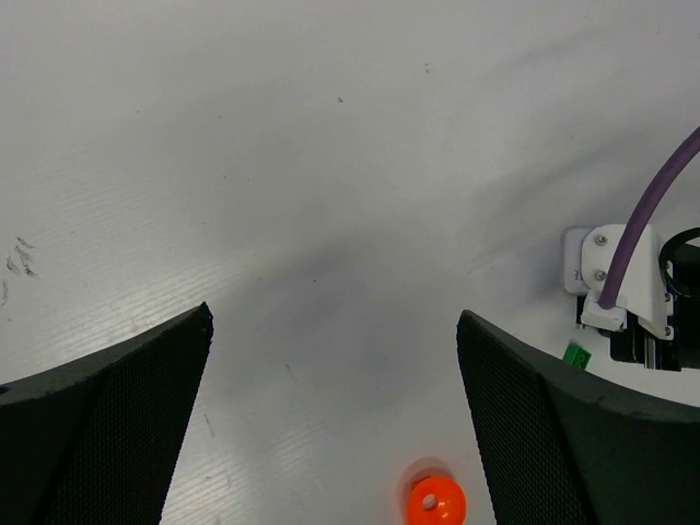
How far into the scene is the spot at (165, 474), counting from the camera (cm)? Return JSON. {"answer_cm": 11.5}
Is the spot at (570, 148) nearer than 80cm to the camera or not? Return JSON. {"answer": true}
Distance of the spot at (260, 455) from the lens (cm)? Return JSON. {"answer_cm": 29.6}
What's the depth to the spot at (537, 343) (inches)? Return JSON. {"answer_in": 14.1}
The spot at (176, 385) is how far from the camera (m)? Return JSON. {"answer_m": 0.121}
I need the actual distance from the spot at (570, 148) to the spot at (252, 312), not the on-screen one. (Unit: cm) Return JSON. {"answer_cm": 31.2}
